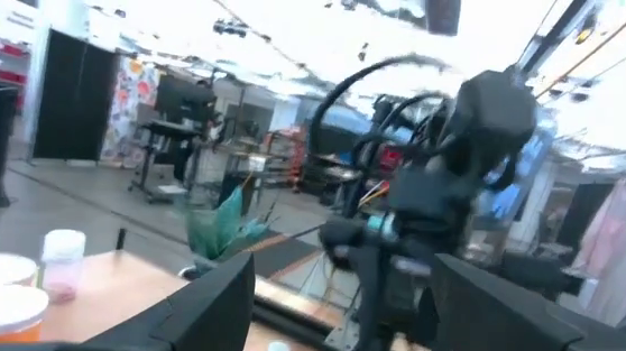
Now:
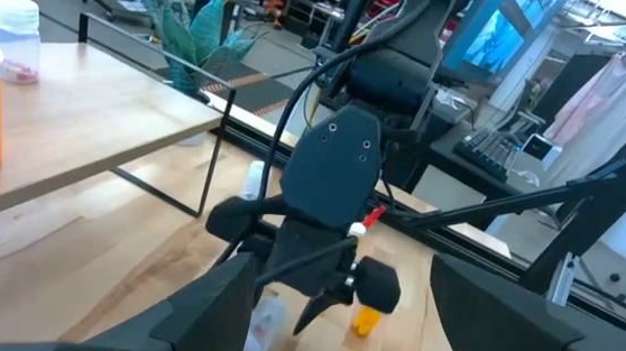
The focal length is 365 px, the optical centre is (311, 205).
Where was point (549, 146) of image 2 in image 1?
[581, 279]
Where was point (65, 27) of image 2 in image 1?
[111, 215]
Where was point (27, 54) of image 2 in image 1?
[71, 275]
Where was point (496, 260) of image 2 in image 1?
out of view
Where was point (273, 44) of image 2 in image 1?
[292, 207]
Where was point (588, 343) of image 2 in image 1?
on the gripper
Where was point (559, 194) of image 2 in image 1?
hidden
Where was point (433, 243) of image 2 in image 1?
out of view
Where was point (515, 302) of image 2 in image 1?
on the gripper
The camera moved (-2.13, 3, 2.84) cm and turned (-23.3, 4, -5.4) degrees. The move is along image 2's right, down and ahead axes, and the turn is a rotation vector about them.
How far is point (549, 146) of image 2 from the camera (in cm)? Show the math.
Same point in image 1: (581, 279)
Lens distortion: small
Without the rotation = (581, 279) rotated by (23.3, -4, 5.4) degrees = (540, 152)
Disparity in x = 540 − 549 = -9 px, too small to triangulate
Estimated depth ≈ 167.8 cm
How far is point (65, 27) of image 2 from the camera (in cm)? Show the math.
Same point in image 1: (111, 215)
Lens distortion: small
Without the rotation = (111, 215) rotated by (23.3, -4, 5.4) degrees = (64, 33)
Disparity in y = 33 − 27 = 6 px, too small to triangulate
Estimated depth ≈ 312.3 cm
